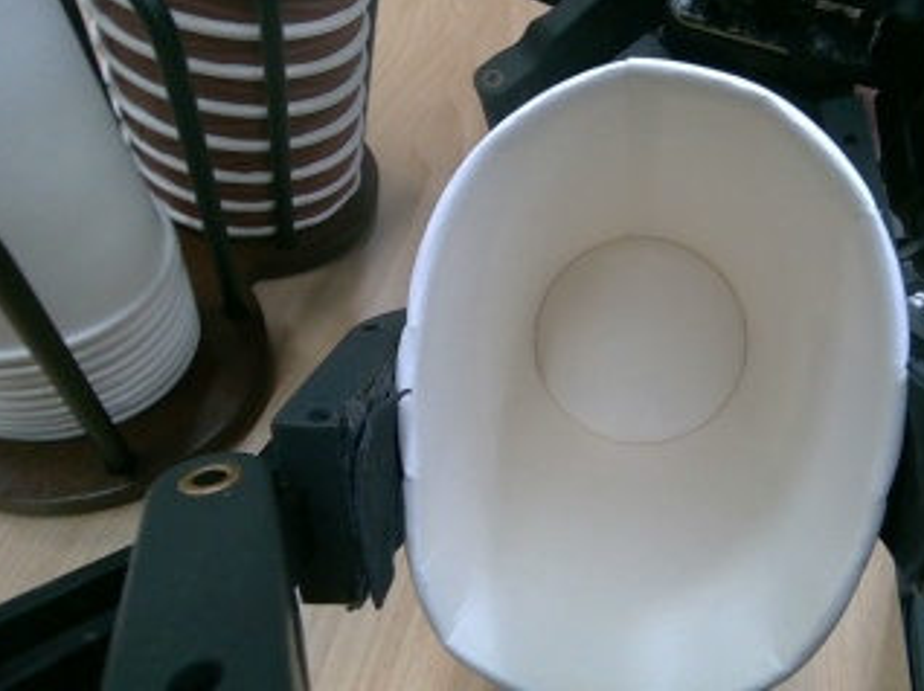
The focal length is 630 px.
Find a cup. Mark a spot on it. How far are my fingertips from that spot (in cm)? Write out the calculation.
Where the fingertips would meet: pixel (614, 378), depth ≈ 11.2 cm
Cup: pixel (640, 355), depth ≈ 13.6 cm
Ahead = object depth − fingertip depth = 13.6 − 11.2 = 2.4 cm
Right of the fingertips ≈ 0.8 cm
Down from the fingertips ≈ -0.3 cm
Total distance = √(ahead² + right² + down²) = √(2.4² + 0.8² + (-0.3)²) = 2.5 cm
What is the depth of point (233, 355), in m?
0.220
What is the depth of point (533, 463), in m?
0.114
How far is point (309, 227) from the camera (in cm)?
25.4
